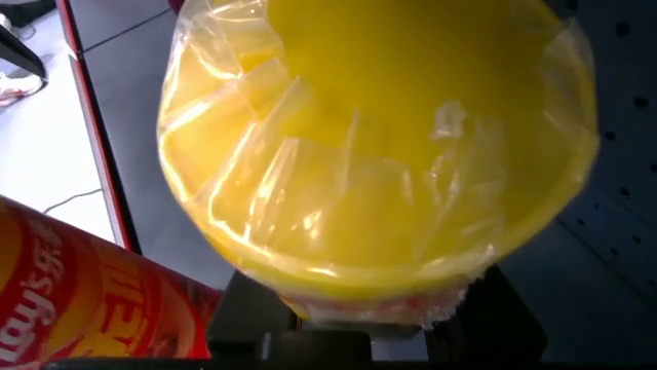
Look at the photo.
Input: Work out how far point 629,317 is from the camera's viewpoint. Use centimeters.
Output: 20.4 cm
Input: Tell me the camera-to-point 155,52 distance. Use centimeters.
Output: 41.6 cm
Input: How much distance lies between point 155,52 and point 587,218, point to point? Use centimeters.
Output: 46.8 cm
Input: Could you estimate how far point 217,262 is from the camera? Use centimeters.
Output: 26.5 cm
